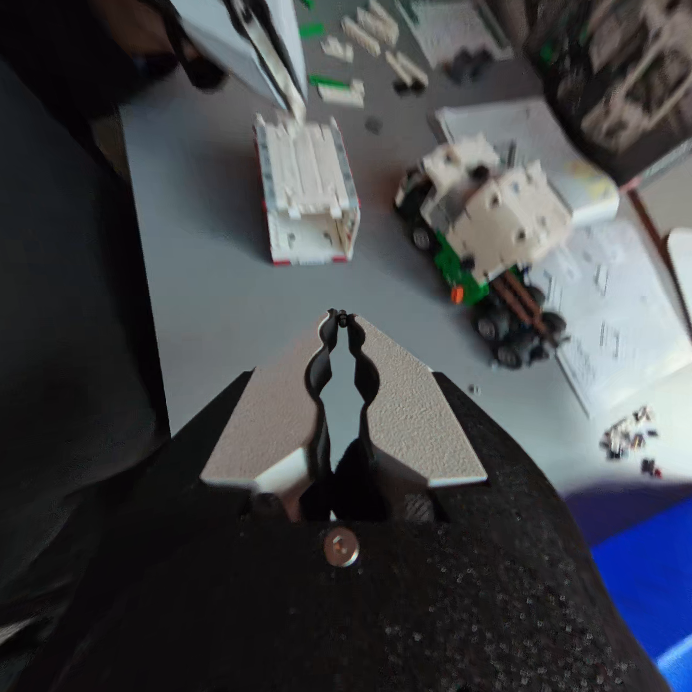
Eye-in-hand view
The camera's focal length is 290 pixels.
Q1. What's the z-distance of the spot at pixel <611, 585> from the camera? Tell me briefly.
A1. The spot at pixel <611, 585> appears at a camera distance of 21.0 cm.

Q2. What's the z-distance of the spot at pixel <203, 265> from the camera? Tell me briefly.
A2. The spot at pixel <203, 265> appears at a camera distance of 26.2 cm.

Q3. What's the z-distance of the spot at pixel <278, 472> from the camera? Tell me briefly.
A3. The spot at pixel <278, 472> appears at a camera distance of 6.6 cm.

